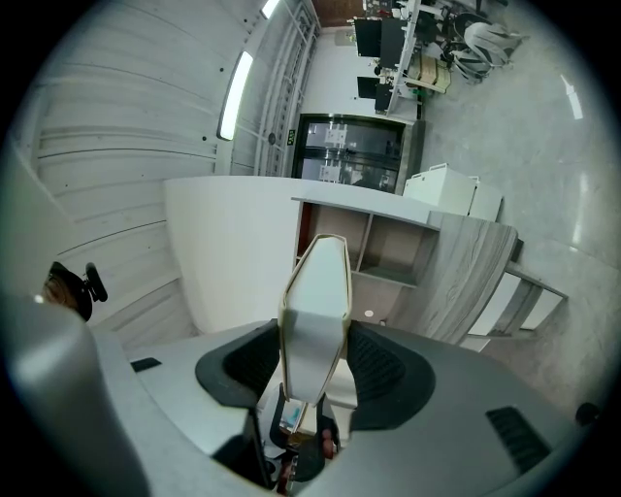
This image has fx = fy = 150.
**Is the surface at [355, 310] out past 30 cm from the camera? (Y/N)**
Y.

